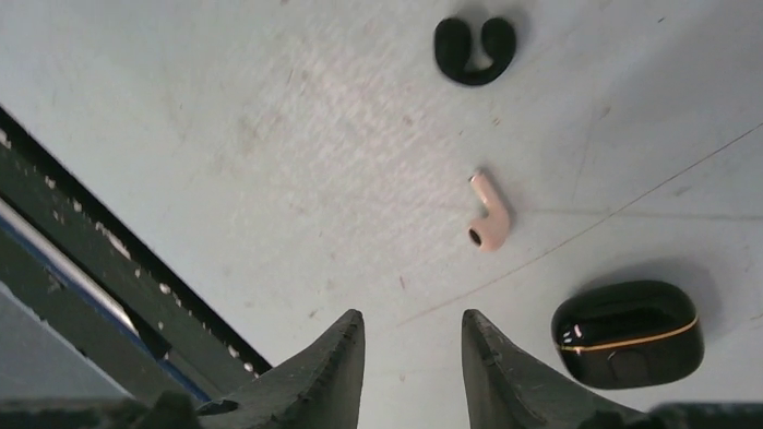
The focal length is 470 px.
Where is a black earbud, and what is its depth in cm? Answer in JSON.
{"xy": [452, 32], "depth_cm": 14.8}
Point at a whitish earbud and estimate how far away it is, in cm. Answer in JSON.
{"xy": [488, 229], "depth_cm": 19.2}
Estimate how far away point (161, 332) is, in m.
0.293
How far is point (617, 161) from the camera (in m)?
0.164
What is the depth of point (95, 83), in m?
0.210
